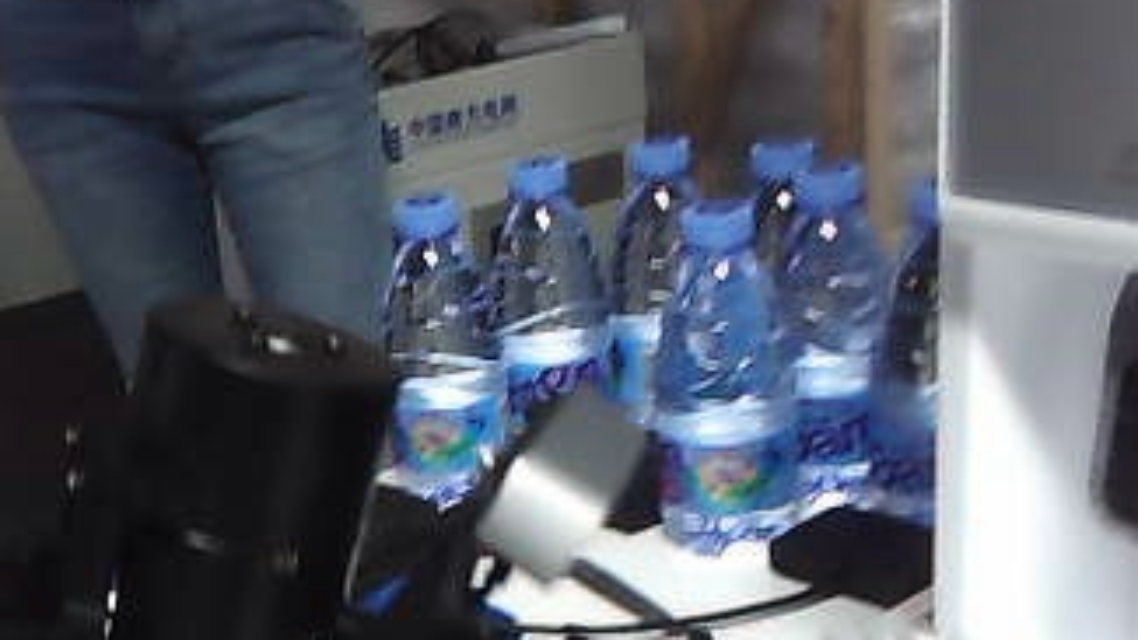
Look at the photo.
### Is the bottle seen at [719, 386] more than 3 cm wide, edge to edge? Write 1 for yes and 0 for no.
1

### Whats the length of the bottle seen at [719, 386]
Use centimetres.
16.2

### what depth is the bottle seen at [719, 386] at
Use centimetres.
75.8

